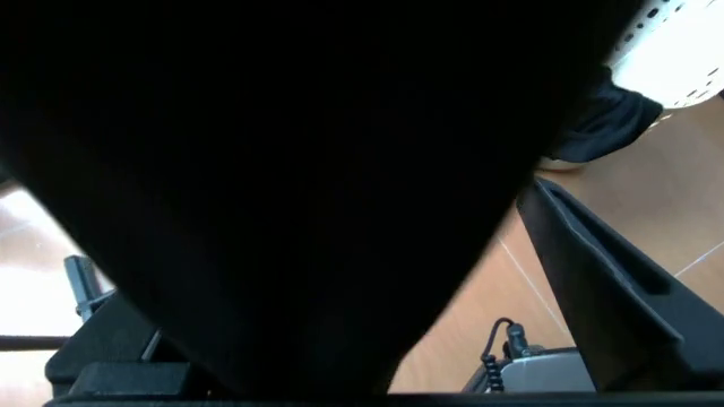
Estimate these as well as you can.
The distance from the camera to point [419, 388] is 0.75 meters.
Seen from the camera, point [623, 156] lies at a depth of 0.98 meters.
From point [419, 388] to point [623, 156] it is 0.81 meters.
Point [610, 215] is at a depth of 0.91 meters.
